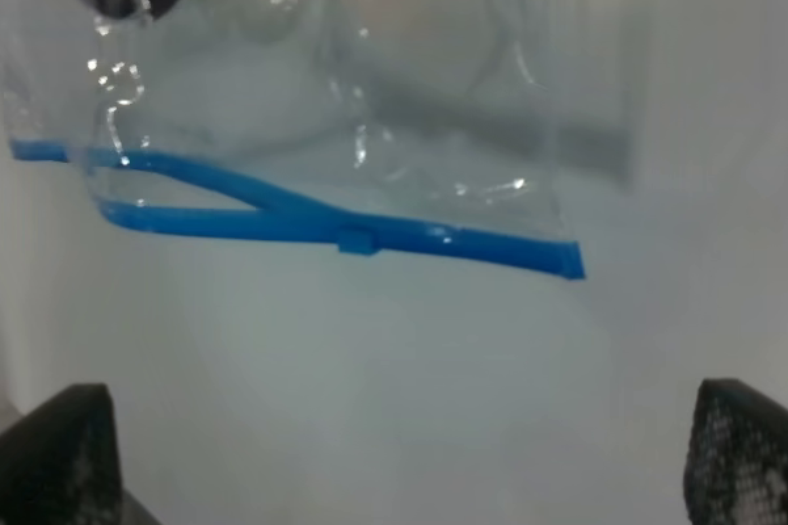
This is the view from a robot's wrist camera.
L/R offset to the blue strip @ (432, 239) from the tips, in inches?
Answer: Right: 0.6in.
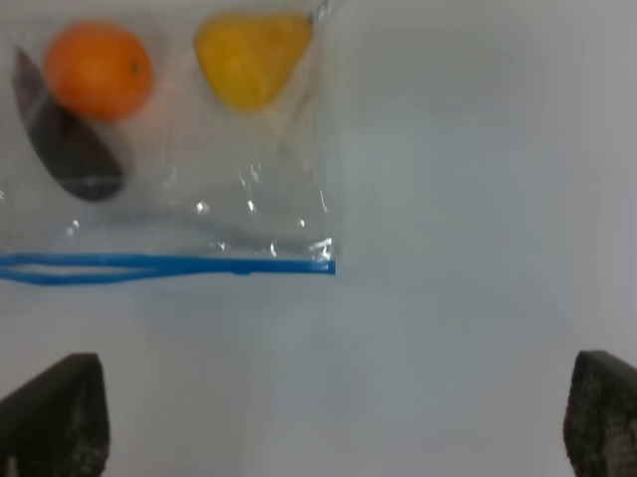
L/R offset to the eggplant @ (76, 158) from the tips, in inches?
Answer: Left: 7.1in.
